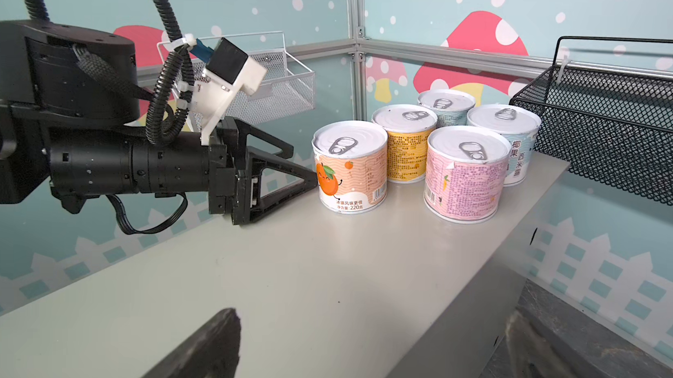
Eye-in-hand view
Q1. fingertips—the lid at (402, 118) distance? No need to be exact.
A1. Roughly 25 centimetres.

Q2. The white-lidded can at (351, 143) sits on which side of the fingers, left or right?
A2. Left.

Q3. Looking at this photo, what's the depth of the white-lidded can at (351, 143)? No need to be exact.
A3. Roughly 26 centimetres.

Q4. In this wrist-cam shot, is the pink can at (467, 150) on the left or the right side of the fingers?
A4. Right.

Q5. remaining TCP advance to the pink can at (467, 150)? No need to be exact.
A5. Roughly 17 centimetres.

